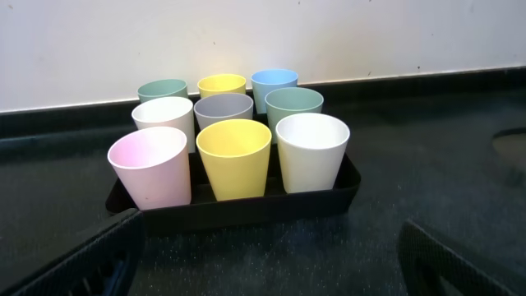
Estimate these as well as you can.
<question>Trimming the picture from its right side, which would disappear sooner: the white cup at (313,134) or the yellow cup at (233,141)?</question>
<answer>the white cup</answer>
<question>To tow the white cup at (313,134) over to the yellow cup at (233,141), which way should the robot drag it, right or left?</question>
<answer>left</answer>
